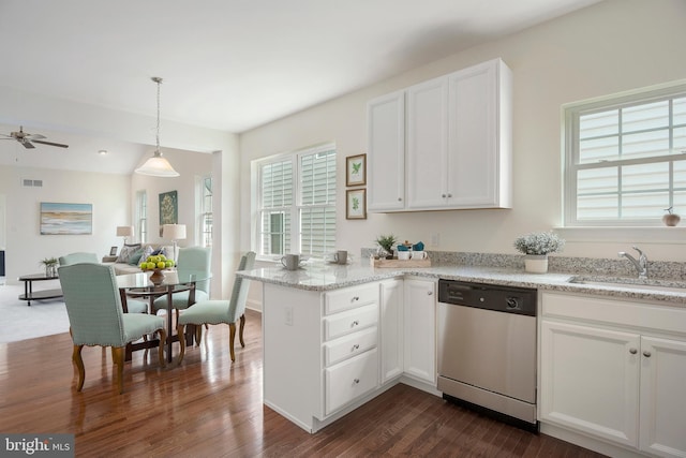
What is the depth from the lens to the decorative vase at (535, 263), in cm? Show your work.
Opposite edges: (524, 264), (548, 264)
Physical span parallel to the image plane ≈ 16.6 cm
Span in pixels = 548 - 524 = 24 px
Focal length ≈ 350 px
Distance = focal length * physical span / span in pixels = 350 * 16.6 / 24 = 242.1 cm
